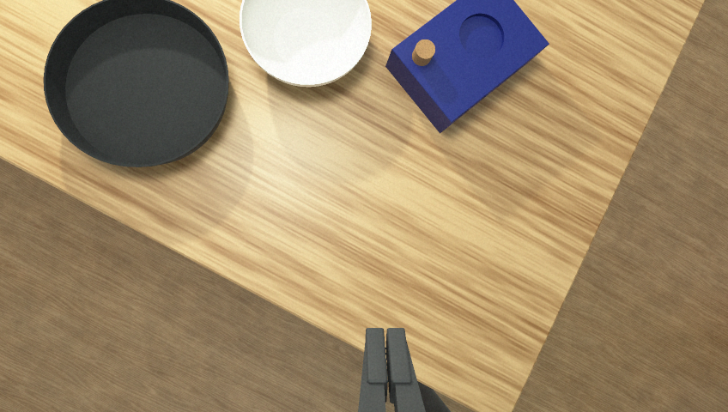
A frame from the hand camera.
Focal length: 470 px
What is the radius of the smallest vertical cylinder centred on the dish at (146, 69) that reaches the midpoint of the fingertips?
9.0 inches

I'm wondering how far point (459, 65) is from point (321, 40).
4.9 inches

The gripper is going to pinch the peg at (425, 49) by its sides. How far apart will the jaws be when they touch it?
0.6 inches

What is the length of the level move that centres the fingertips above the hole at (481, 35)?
9.3 inches

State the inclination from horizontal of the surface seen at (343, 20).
38°

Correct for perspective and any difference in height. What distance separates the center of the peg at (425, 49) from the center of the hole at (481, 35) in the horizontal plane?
2.2 inches

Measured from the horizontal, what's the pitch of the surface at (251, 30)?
55°

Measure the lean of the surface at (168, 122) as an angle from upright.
90°

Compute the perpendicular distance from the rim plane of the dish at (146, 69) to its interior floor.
0.8 inches

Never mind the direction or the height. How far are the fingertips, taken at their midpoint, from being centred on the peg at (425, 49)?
7.7 inches

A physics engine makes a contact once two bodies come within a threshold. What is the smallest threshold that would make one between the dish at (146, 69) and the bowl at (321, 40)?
0.7 inches

